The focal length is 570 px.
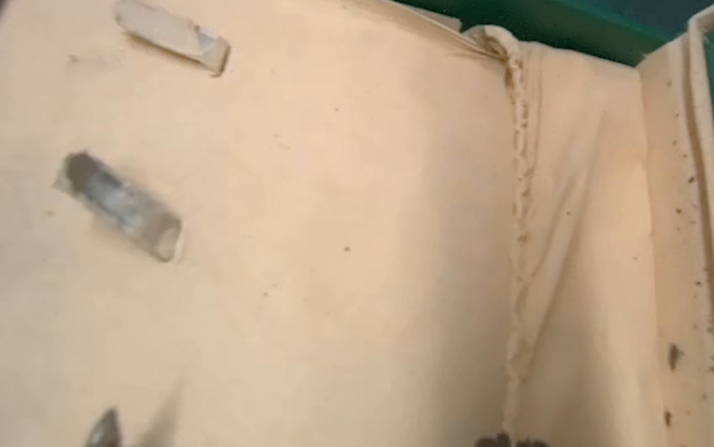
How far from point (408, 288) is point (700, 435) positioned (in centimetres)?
7.5

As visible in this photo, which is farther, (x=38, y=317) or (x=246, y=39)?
(x=246, y=39)

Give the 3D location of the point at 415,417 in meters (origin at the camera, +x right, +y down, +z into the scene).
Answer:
(0.013, 0.036, 0.121)

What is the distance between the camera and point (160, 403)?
115 millimetres

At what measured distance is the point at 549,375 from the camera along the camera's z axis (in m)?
0.127

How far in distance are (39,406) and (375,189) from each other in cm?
6.6

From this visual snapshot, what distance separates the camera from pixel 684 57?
0.141 m

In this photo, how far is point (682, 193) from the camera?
13.5cm

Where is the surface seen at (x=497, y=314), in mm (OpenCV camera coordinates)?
(33, 20, 130)

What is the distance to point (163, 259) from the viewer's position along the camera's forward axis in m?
0.121

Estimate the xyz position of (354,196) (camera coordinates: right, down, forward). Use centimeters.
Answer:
(0.1, -0.6, 13.1)

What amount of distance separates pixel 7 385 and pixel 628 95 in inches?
5.84

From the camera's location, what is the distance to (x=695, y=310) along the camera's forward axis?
126mm

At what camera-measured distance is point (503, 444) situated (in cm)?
9.3

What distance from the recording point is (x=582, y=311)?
0.130m

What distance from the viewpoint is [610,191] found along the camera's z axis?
14.1 centimetres

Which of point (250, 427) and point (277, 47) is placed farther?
point (277, 47)

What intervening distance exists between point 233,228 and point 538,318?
0.069 m

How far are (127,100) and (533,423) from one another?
0.105 metres

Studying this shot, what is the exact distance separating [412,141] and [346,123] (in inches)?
0.62

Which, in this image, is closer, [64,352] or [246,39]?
[64,352]
